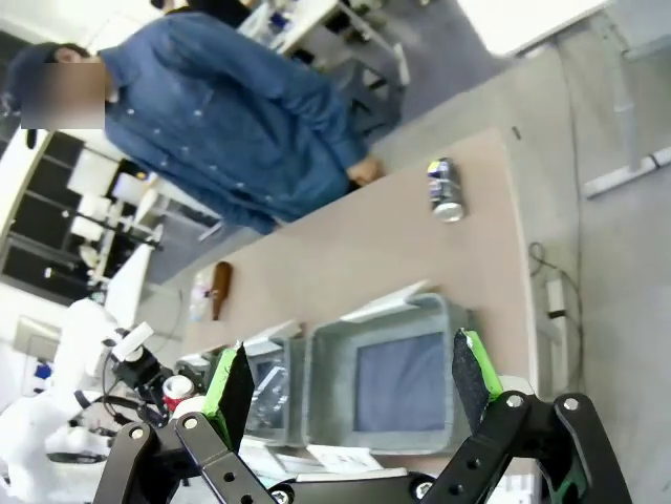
Prompt: Tell me whether pixel (267,206) is closer to the camera than pixel (408,144). (yes/no)
Response: Yes.

Prompt: From the camera's viewpoint, is pixel (259,133) closer in than pixel (529,354)? (yes/no)
Response: No.

Prompt: Of pixel (127,320) and pixel (545,364), which sits deeper in the scene?
Response: I think pixel (127,320).

